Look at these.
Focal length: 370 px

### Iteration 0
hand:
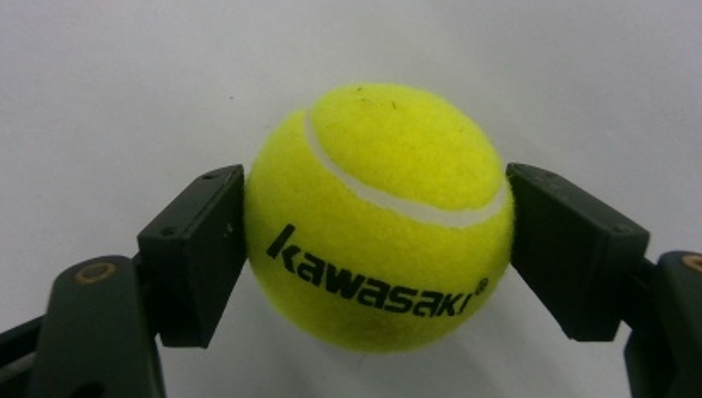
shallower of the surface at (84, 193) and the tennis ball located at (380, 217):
The tennis ball located at (380, 217).
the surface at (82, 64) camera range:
5 in.

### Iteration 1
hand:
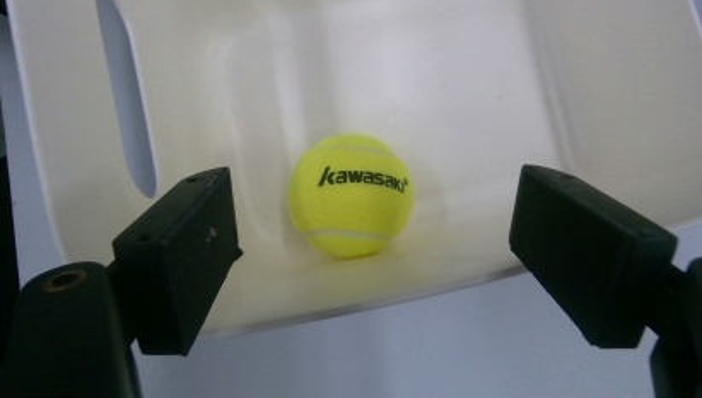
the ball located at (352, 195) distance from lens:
7 in.
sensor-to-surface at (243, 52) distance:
9 in.
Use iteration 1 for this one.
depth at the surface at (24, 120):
9 in.
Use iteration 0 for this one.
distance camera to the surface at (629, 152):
5 in.
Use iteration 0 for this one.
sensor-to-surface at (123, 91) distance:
5 in.
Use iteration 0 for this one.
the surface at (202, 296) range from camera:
3 in.
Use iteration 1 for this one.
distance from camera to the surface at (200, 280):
3 in.
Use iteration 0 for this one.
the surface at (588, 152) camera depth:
5 in.
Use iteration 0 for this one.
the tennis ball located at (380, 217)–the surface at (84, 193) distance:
5 in.
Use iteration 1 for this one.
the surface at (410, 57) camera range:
10 in.
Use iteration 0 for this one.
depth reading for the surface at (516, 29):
5 in.
